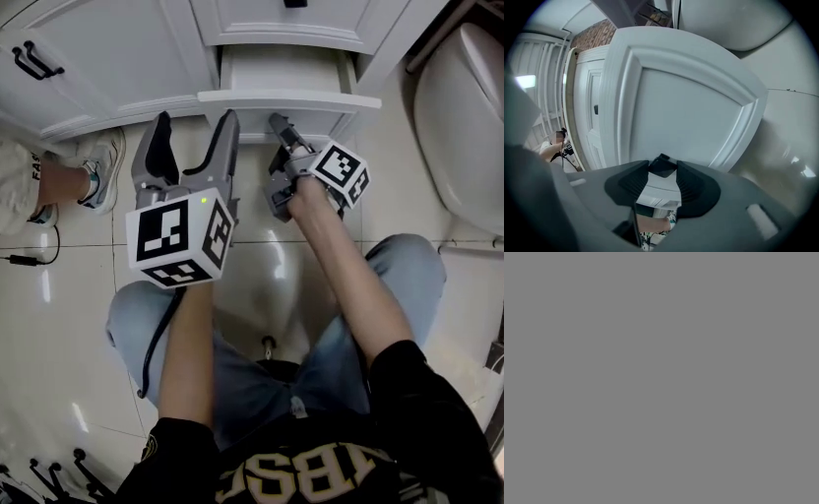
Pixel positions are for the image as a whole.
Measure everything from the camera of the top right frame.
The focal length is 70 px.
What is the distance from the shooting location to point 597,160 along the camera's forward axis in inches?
11.17

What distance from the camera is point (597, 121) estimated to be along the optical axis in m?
0.200
